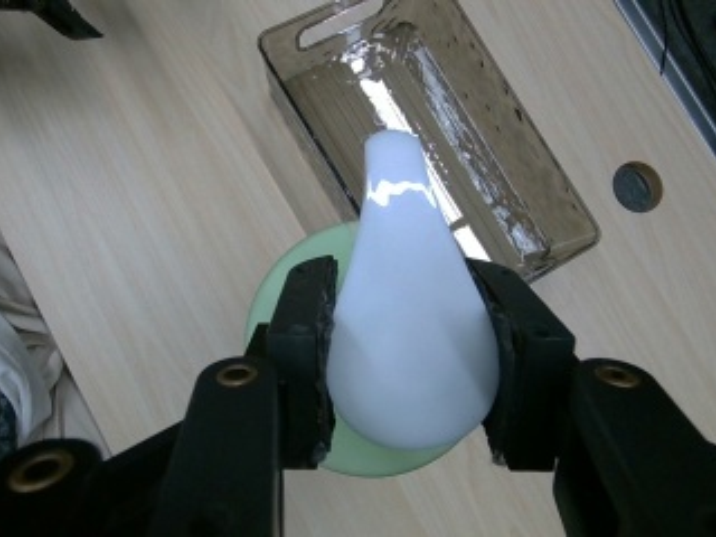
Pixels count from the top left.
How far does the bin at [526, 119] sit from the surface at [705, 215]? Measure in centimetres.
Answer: 22.2 cm
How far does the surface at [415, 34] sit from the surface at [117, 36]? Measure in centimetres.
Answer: 27.0 cm
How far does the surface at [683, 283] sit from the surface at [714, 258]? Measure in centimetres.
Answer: 4.1 cm
